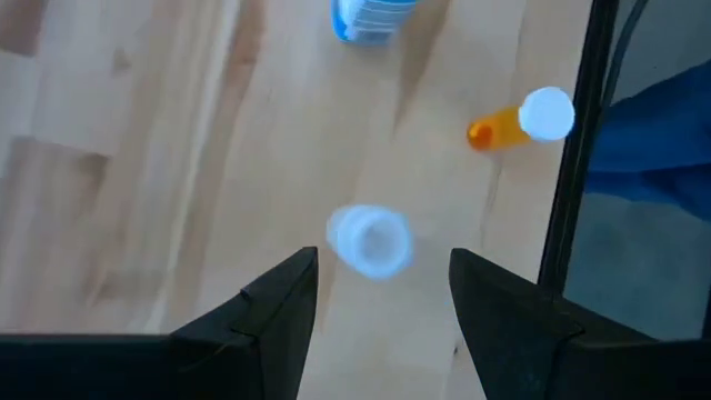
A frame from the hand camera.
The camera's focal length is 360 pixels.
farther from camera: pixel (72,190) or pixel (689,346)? pixel (72,190)
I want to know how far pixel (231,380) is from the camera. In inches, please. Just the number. 1.9
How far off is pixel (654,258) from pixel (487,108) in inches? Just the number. 55.9
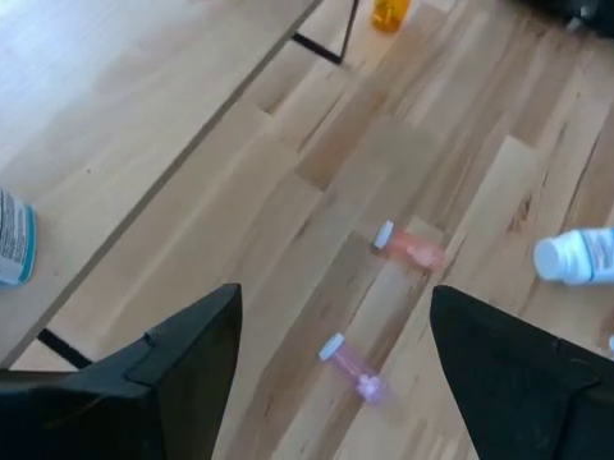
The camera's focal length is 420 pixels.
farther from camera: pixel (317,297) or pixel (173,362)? pixel (317,297)
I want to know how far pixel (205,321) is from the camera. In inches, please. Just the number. 3.2
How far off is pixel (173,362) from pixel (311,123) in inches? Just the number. 16.0
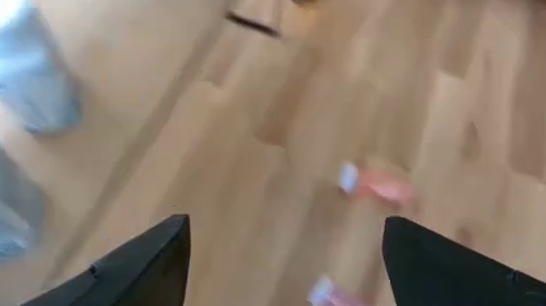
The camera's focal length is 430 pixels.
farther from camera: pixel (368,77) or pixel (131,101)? pixel (368,77)
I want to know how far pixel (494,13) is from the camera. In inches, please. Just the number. 22.5
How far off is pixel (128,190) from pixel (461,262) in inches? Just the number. 14.9
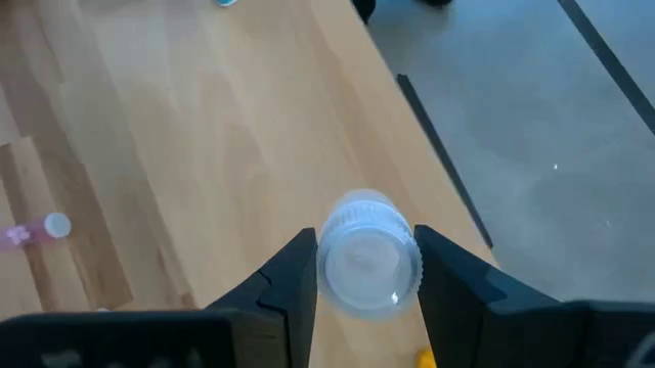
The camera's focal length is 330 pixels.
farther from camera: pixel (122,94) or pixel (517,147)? pixel (517,147)
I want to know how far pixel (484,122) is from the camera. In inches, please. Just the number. 50.3
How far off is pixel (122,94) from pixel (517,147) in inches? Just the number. 52.6
